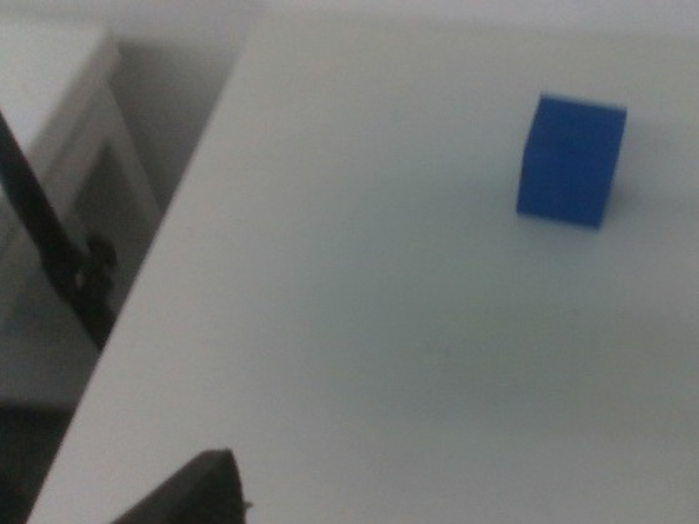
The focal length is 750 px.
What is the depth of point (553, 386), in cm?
35.5
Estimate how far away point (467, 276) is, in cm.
39.4
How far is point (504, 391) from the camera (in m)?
0.35
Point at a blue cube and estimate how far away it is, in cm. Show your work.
Location: (571, 159)
Edges: (558, 220), (581, 101)
Size in the image = sqrt((581 - 558)^2 + (220 - 101)^2) = 121 px
Physical size ≈ 6.5 cm
Depth = focal length * physical size / size in the image = 750 * 6.5 / 121 = 40.3 cm
